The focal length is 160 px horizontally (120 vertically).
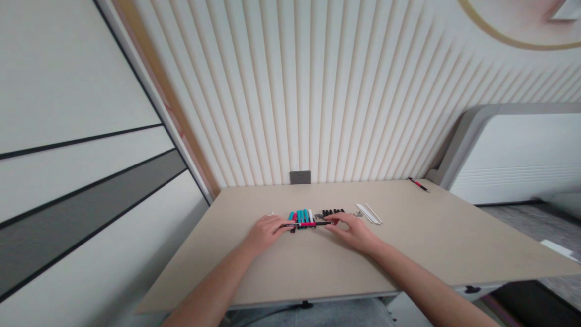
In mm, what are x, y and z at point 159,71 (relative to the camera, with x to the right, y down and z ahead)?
(-341, -319, 441)

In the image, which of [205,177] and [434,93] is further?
[205,177]

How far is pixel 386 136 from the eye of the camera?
1.915 ft

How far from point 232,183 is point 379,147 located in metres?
0.644

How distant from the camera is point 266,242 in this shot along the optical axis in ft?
1.181

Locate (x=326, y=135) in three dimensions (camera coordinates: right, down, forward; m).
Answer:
(0.134, -0.135, 0.571)

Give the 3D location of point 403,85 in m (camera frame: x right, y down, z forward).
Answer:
(0.354, -0.326, 0.475)

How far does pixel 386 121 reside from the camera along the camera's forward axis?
545mm

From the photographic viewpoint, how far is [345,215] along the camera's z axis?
378mm

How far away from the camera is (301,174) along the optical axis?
66.9 centimetres

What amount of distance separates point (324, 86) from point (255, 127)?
10.82 inches

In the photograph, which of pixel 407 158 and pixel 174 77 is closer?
pixel 174 77

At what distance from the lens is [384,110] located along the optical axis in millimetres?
522

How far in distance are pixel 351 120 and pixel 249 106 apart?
34.7cm

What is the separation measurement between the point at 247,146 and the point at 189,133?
0.194m

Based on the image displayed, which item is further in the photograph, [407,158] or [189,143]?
[407,158]

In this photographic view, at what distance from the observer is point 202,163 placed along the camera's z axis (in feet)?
2.080

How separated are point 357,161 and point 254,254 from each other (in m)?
0.548

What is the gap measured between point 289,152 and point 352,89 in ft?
1.119

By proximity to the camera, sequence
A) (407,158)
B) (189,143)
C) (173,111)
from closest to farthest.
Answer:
(173,111) → (189,143) → (407,158)

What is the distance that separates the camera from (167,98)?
0.478m

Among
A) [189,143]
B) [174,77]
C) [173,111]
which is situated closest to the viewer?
[174,77]

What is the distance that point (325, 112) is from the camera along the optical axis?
0.521 metres
